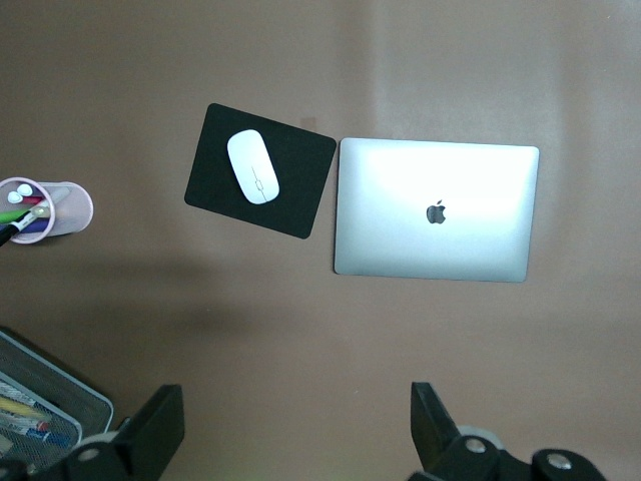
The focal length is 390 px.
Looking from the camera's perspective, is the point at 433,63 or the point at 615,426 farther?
the point at 615,426

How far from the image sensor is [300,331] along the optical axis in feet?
2.091

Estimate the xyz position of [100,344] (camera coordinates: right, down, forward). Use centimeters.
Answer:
(-37.7, 16.8, 65.1)

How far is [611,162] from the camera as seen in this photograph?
58.9cm

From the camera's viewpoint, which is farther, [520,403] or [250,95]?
[520,403]

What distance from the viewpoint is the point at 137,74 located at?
0.595m

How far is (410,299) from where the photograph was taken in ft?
2.050

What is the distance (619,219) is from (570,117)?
177 mm

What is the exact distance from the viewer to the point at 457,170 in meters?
0.592

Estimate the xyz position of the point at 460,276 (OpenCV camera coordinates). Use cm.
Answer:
(21.6, 5.0, 61.2)

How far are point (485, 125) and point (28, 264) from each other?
30.23 inches

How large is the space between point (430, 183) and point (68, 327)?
0.640 meters

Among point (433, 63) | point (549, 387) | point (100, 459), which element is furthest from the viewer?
point (549, 387)

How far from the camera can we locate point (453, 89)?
0.584 meters

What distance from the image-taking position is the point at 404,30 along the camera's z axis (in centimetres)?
57.6

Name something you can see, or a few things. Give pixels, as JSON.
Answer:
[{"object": "mesh tray", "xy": [40, 416]}]

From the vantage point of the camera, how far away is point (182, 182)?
614 millimetres

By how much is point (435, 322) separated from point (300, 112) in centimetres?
39.4
